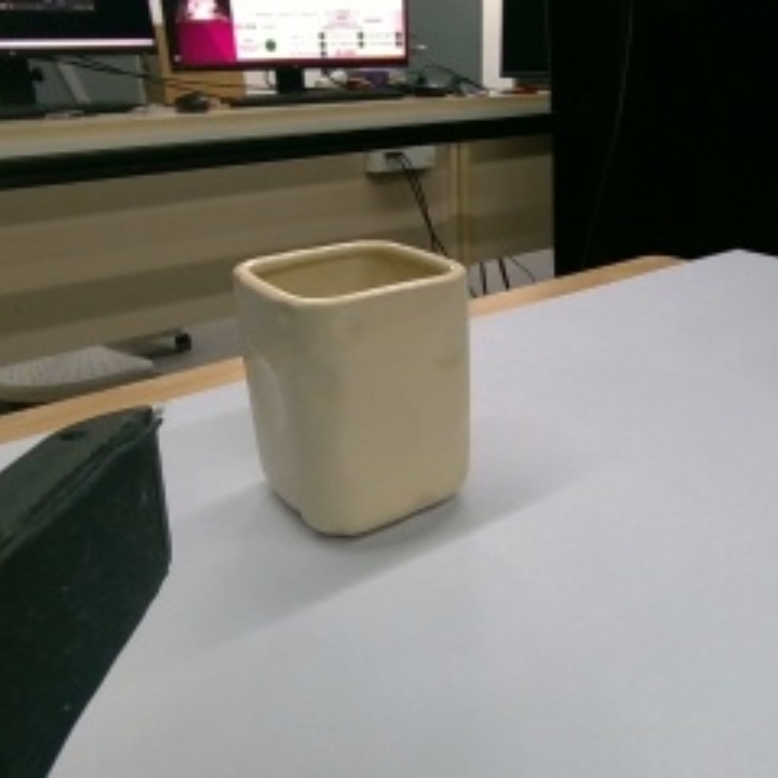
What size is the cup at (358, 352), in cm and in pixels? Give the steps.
Actual size ≈ 13.0 cm
Opposite edges: (343, 243), (383, 522)
Size in pixels = √((383 − 343)² + (522 − 243)²) = 282 px
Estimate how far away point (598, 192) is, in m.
1.58
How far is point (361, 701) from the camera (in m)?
0.22
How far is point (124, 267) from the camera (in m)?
1.39
